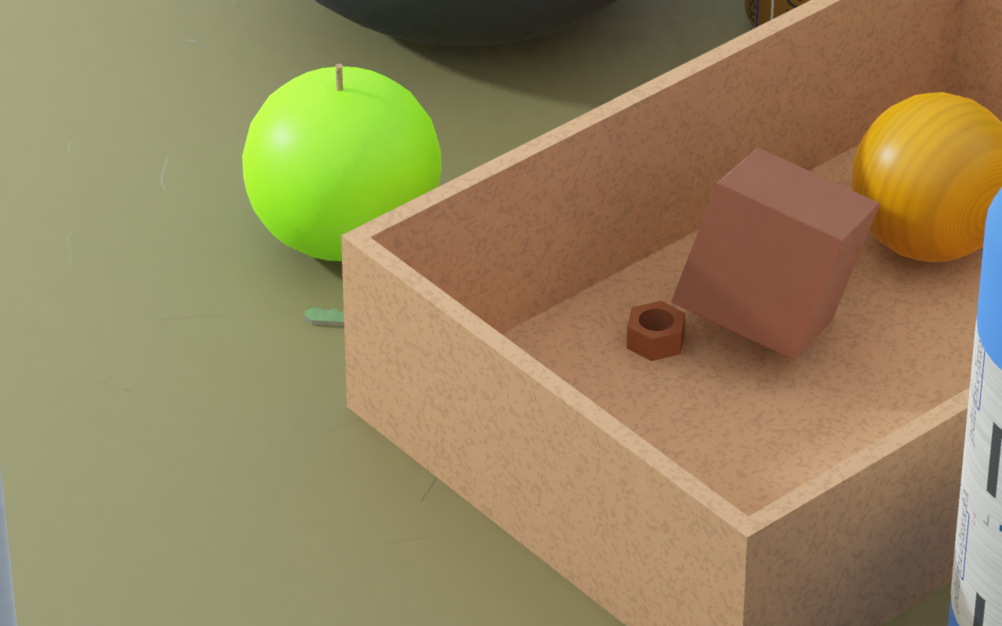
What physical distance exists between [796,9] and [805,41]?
12 mm

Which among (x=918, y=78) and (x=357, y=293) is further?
(x=918, y=78)

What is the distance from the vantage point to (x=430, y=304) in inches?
51.79

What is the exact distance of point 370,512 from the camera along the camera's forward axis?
134.7 centimetres

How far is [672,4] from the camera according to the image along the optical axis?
1.585 meters

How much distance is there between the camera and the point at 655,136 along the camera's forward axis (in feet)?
4.658

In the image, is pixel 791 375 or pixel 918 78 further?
pixel 918 78

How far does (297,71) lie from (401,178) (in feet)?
0.476

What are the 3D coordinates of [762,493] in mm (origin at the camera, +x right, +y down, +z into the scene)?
(88, 61, 1349)

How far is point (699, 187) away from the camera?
145.2 centimetres

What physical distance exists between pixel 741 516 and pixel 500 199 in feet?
0.639

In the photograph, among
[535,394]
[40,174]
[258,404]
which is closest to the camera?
[535,394]

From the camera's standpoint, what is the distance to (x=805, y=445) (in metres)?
1.368

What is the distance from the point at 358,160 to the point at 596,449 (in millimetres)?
188

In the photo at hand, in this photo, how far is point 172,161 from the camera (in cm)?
150.3

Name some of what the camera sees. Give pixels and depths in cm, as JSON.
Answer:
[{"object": "cube", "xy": [775, 253], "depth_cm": 137.0}]

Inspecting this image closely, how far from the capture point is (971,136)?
1413 millimetres

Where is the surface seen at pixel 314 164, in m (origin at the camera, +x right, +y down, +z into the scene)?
(-0.066, -0.052, 1.411)
